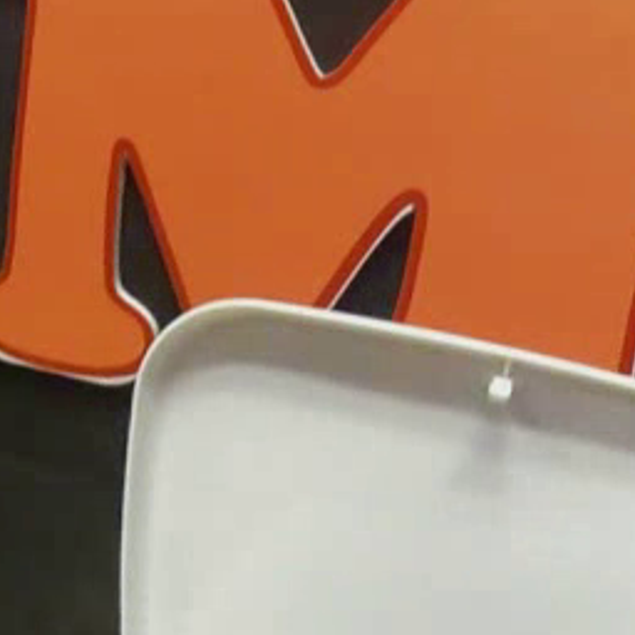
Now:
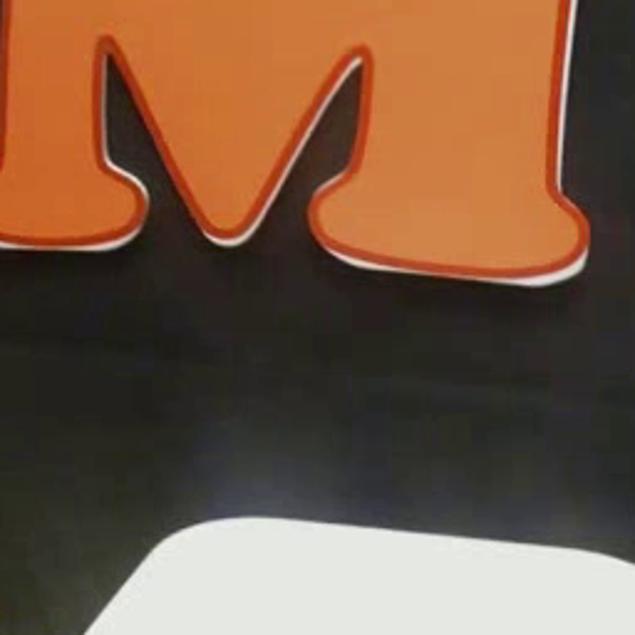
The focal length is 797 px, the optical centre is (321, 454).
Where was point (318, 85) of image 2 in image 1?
[359, 234]
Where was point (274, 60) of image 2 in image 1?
[311, 195]
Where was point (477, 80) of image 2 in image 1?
[552, 244]
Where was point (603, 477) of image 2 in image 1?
out of view
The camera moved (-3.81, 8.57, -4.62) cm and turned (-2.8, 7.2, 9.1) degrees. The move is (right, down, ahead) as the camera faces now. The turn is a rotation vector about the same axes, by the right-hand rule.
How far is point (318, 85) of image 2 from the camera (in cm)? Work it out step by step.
Same point in image 1: (359, 234)
Lens distortion: too large to triangulate
Depth by eye ≈ 34.0 cm
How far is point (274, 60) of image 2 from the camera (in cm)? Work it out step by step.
Same point in image 1: (311, 195)
Lens distortion: too large to triangulate
Depth by eye ≈ 33.6 cm
